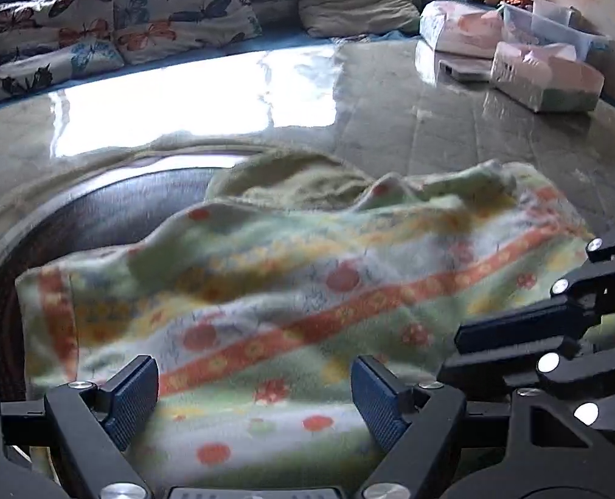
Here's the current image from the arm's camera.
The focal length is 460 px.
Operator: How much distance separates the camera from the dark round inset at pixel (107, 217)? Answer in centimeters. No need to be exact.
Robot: approx. 26 cm
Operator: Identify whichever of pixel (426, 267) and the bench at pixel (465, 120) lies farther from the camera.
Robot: the bench at pixel (465, 120)
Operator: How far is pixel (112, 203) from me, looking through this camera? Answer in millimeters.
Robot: approx. 274 mm
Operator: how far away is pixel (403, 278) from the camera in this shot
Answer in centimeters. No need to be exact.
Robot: approx. 20 cm
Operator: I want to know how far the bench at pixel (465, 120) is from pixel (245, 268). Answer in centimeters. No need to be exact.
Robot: approx. 30 cm
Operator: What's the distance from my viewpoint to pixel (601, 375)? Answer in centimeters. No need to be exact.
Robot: approx. 10 cm
